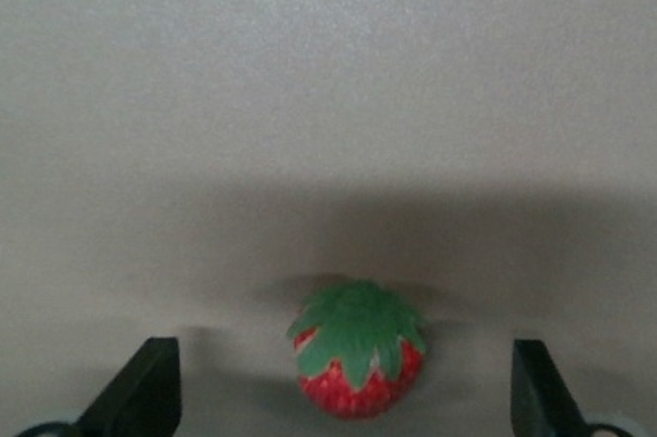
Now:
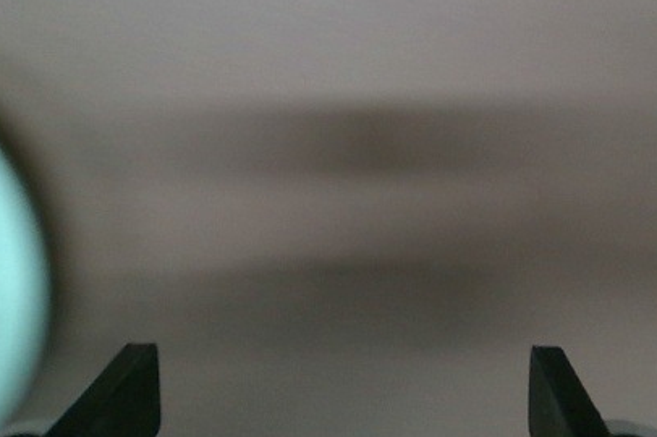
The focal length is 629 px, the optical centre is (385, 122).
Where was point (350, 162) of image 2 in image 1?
out of view
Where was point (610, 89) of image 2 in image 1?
out of view
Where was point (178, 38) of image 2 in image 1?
out of view
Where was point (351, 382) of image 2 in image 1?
out of view
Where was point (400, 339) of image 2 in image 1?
out of view
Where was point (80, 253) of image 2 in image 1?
out of view
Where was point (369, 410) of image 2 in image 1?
out of view
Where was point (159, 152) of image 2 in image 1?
out of view
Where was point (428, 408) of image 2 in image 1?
out of view
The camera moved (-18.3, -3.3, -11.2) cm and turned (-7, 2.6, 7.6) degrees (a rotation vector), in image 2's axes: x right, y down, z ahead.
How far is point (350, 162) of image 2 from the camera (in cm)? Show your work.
Match in image 1: out of view, so can't triangulate
Estimated depth: about 26.0 cm
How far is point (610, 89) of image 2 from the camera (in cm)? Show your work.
Match in image 1: out of view, so can't triangulate
Estimated depth: about 25.8 cm
